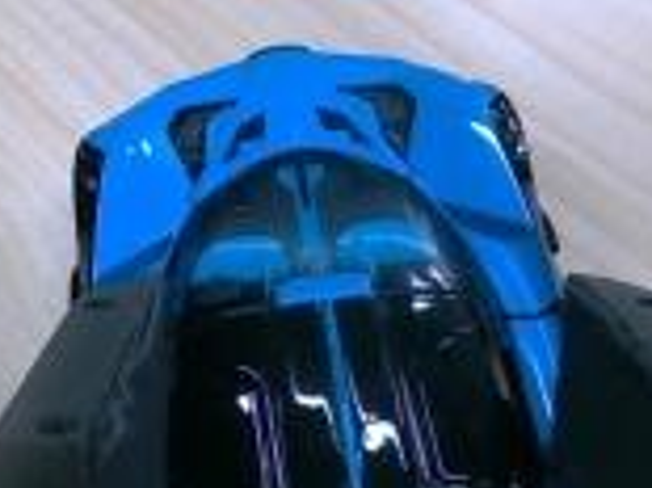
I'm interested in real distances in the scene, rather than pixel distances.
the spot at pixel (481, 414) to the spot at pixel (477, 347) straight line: 8 millimeters
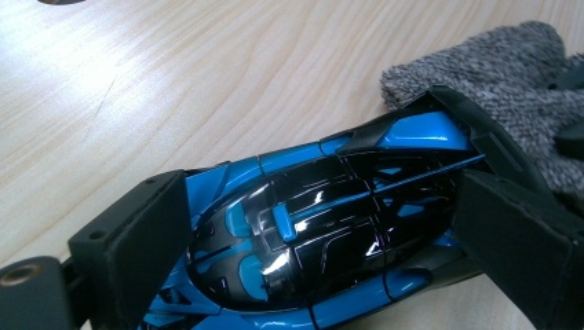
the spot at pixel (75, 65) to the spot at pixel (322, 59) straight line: 141 millimeters
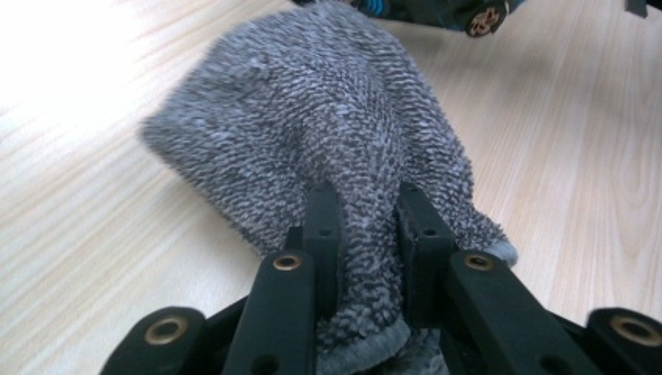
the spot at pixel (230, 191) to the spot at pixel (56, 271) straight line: 89 millimeters
